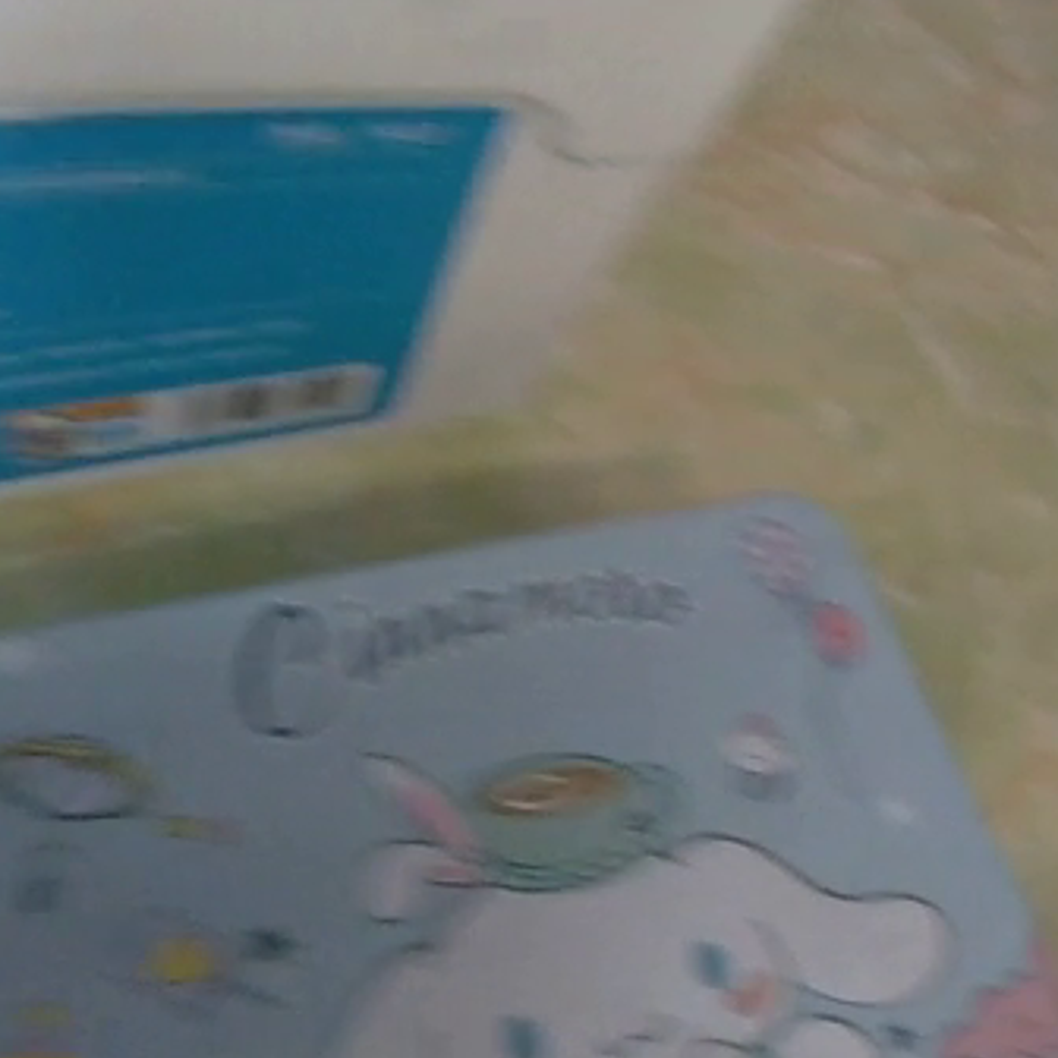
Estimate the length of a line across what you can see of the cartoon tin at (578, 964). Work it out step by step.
Real size ≈ 16.1 cm
Edge pixels: (81, 1057), (1012, 883)
Apparent size = √((1012 - 81)² + (1057 - 883)²) = 947 px
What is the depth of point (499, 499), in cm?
31.8
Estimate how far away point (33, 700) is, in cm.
17.8
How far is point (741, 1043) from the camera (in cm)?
20.2
